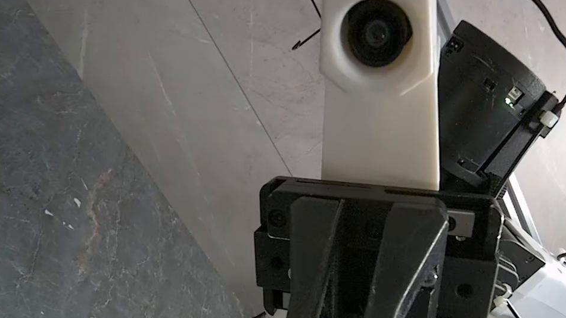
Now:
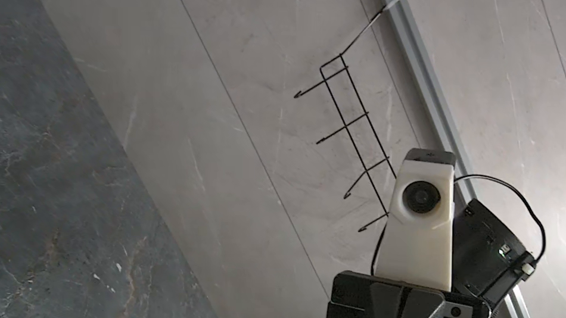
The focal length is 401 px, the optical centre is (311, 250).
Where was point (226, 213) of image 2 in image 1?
[201, 139]
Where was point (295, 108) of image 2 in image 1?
[266, 9]
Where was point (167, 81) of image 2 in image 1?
out of view
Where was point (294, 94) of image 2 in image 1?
out of view
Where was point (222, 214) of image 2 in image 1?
[198, 140]
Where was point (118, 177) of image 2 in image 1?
[72, 103]
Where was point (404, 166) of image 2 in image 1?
moved
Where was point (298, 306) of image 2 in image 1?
hidden
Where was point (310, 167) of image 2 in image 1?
[289, 78]
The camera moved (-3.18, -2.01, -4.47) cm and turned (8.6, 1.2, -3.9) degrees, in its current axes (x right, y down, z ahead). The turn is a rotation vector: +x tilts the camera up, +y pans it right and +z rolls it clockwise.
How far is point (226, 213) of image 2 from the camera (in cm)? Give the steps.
Same point in image 1: (201, 139)
Lens distortion: small, but non-square pixels can throw off triangulation
Depth by eye ~ 70.8 cm
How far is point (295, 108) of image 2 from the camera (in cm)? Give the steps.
Same point in image 1: (266, 9)
Lens distortion: small, but non-square pixels can throw off triangulation
Depth by eye ~ 66.6 cm
